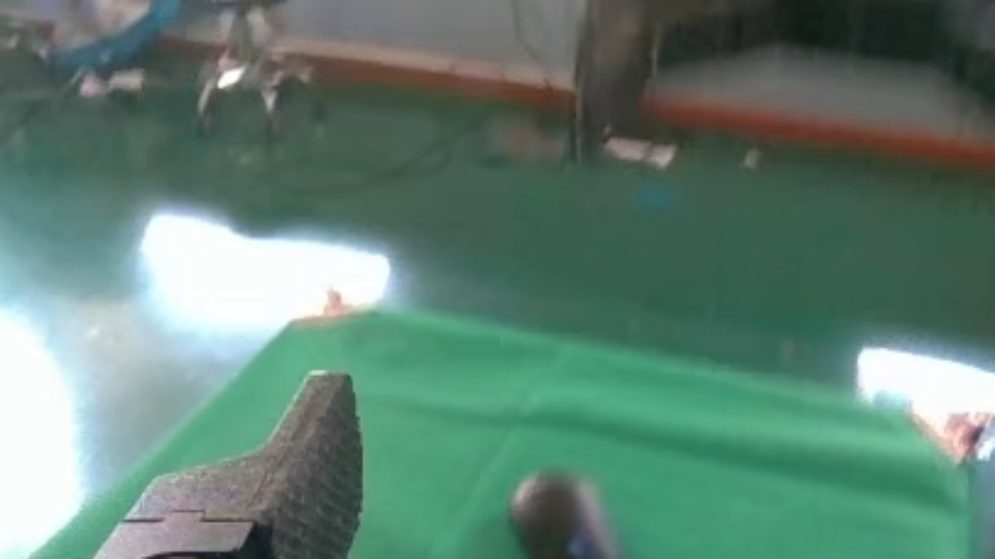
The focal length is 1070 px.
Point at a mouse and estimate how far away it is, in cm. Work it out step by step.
Position in the image: (555, 511)
Opposite edges: (525, 555), (605, 518)
Apparent span = sqrt((605 - 525)**2 + (555 - 518)**2) = 88 px
Real span ~ 5.9 cm
Distance = focal length * real span / apparent span = 1070 * 5.9 / 88 = 71.7 cm
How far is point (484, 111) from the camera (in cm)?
374.4
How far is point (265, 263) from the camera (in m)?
2.809
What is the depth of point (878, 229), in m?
3.110
